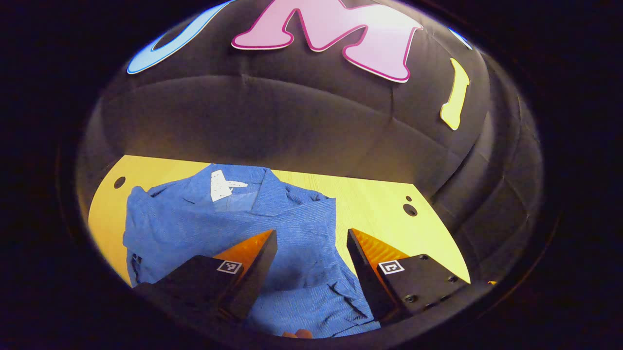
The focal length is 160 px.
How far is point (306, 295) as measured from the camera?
16.3cm

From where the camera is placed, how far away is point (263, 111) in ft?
0.905

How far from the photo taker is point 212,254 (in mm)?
172

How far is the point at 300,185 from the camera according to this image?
1.243ft

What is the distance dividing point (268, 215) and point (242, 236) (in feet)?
0.217

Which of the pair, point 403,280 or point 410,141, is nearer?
point 403,280

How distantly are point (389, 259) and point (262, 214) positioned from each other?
0.746 ft

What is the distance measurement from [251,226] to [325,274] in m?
0.150

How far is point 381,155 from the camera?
1.266ft

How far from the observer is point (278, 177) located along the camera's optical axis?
379mm

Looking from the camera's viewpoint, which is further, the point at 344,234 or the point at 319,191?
the point at 319,191

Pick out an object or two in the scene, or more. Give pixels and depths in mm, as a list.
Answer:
- wooden table (379, 204): 385 mm

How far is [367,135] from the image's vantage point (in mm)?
336

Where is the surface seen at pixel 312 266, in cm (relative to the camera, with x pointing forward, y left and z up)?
(20.8, -0.2, -15.6)

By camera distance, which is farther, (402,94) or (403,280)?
(402,94)

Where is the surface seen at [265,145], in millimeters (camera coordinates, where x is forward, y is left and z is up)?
(340, 106, 86)

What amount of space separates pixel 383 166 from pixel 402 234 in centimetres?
22.4

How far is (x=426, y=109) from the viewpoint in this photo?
0.917 ft
